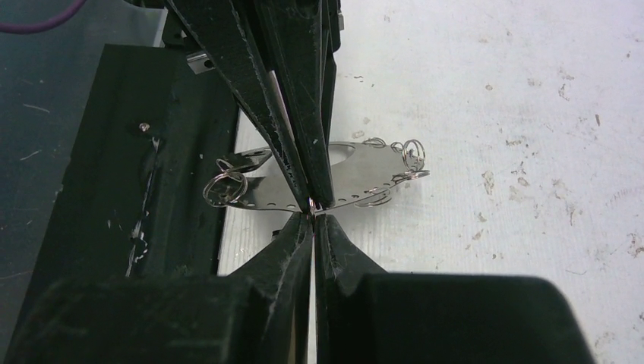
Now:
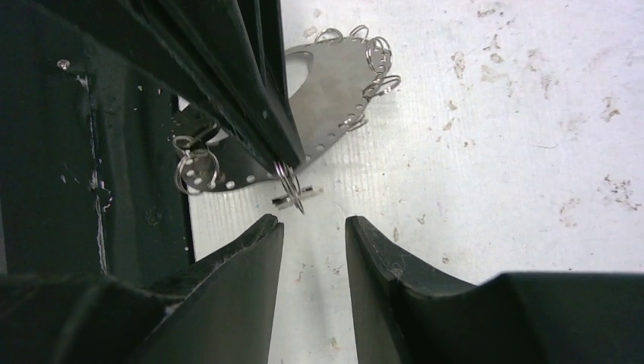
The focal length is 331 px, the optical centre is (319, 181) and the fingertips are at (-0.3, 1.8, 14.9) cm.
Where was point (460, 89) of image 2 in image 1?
[489, 204]
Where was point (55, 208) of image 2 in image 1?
[91, 251]
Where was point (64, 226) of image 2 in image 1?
[93, 270]
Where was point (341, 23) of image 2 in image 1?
[385, 132]
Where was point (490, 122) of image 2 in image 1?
[518, 239]
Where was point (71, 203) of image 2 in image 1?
[108, 249]
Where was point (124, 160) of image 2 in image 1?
[168, 216]
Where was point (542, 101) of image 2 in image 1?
[568, 227]
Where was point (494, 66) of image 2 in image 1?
[521, 188]
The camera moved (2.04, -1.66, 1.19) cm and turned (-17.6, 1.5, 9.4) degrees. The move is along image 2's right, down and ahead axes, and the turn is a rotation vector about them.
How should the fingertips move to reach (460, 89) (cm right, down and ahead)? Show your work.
Same point in image 1: (489, 204)
Lens distortion: small
With the camera's turn undone = (489, 204) rotated by (17.6, -1.5, -9.4) degrees = (478, 73)
Disparity in x = 478 - 460 = 18 px
Pixels from centre = 478 - 319 = 159 px
Depth = (focal length × move right - pixels from centre × move ahead) / disparity = (331 × 2.04 - 159 × 1.19) / 18 = (675.24 - 189.21) / 18 = 486.03 / 18 = 27.0 cm
Right of the camera = (x - centre x) × depth / focal length = (460 - 319) × 27.0 / 331 = 11.5 cm
Down from the camera = (y - centre y) × depth / focal length = (89 - 181) × 27.0 / 331 = -7.5 cm
From the fingertips = (right, down, depth) - fingertips = (11.5, -7.5, 27.0) - (-0.3, 1.8, 14.9) = (11.8, -9.3, 12.1) cm
Would the fingertips close on that exact spot? no
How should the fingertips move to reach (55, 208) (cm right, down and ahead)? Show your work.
Same point in image 1: (91, 251)
Lens distortion: small
With the camera's turn undone = (91, 251) rotated by (17.6, -1.5, -9.4) degrees = (92, 185)
Disparity in x = 92 - 55 = 37 px
Pixels from centre = 92 - 319 = -227 px
Depth = (focal length × move right - pixels from centre × move ahead) / disparity = (331 × 2.04 - (-227) × 1.19) / 37 = (675.24 - (-270.13)) / 37 = 945.37 / 37 = 25.6 cm
Right of the camera ≈ -20.8 cm
Down from the camera ≈ 2.2 cm
From the fingertips = (right, down, depth) - fingertips = (-20.8, 2.2, 25.6) - (-0.3, 1.8, 14.9) = (-20.5, 0.4, 10.7) cm
Would the fingertips close on that exact spot? no
